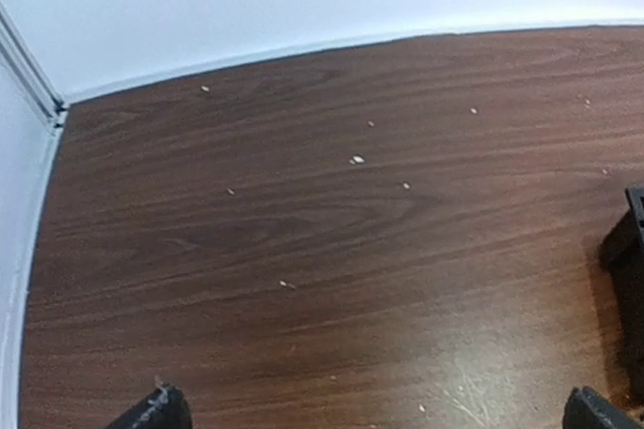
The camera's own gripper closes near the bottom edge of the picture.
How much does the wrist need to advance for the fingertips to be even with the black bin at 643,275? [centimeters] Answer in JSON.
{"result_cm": 18.9}

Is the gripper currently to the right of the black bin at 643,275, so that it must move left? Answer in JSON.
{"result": false}

